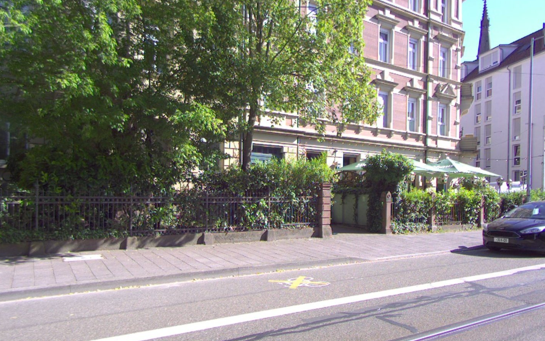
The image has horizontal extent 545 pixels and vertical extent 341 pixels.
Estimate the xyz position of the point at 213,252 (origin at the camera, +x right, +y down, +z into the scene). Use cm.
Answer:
(-135, 178, 846)

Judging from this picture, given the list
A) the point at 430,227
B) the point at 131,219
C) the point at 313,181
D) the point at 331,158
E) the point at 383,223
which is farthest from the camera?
the point at 331,158

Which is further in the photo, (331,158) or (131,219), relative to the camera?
(331,158)

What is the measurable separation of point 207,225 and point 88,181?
10.4 ft

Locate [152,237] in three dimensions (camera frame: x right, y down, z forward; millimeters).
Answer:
(-2958, 1574, 9068)

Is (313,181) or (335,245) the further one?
(313,181)

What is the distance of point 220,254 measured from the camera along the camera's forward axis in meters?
8.22

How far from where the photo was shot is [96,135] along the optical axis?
869 cm

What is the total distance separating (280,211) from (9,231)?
684 centimetres

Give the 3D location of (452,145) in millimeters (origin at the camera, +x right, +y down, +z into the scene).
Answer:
(12090, -1585, 26278)

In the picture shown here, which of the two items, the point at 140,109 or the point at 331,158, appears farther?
the point at 331,158

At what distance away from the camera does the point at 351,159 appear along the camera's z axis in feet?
71.0

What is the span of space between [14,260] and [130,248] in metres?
2.28

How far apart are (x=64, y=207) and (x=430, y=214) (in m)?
12.9

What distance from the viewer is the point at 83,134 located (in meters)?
7.84

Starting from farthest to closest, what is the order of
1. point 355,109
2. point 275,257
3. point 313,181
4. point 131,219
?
point 313,181 > point 355,109 > point 131,219 > point 275,257

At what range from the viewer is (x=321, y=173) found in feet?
39.2

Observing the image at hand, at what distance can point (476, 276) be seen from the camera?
288 inches

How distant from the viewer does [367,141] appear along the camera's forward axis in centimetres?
2191

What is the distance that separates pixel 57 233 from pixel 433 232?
1201 centimetres

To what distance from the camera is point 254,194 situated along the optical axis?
35.4ft

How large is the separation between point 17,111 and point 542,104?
4524cm

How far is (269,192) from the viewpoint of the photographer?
1117cm
